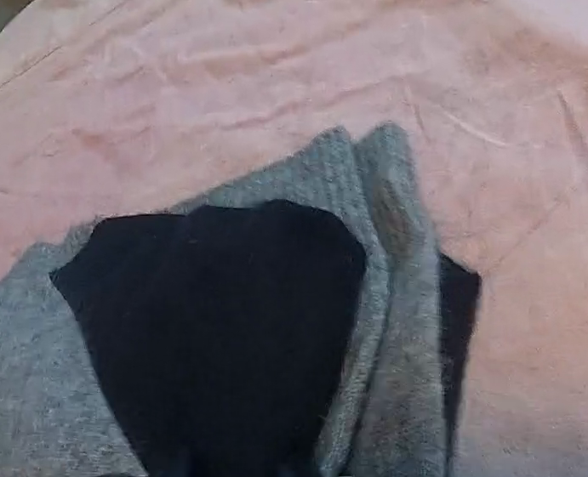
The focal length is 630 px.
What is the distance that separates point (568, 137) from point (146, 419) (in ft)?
0.46

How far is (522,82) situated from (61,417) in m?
0.17

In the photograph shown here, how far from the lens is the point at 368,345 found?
0.462 ft

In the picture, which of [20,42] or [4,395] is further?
[20,42]

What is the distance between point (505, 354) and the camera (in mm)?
152

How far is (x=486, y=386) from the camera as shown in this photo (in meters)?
0.15

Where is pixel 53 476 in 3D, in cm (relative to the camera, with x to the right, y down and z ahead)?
(-6.2, 6.1, 14.7)

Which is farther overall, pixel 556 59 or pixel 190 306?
pixel 556 59

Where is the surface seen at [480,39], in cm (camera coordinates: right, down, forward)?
(6.8, -7.2, 21.4)

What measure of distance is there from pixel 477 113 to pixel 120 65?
10.66 inches

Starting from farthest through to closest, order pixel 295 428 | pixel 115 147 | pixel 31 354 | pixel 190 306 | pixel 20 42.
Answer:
pixel 20 42 > pixel 115 147 > pixel 31 354 > pixel 190 306 > pixel 295 428

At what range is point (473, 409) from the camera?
0.481 ft

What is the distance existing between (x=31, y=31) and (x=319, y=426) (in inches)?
23.55

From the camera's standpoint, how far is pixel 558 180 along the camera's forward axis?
0.17 metres

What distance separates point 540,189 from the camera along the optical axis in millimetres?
171

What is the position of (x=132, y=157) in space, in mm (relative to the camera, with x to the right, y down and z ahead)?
(-83, -43, 320)

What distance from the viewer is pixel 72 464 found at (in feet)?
0.48

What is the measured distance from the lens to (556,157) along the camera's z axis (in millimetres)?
173

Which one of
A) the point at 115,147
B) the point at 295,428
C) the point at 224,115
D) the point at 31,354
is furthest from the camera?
the point at 115,147

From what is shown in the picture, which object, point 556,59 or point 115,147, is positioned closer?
point 556,59

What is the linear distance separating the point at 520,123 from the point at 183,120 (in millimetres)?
175

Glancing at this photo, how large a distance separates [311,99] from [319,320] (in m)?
0.13

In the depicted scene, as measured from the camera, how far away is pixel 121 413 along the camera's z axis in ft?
0.48
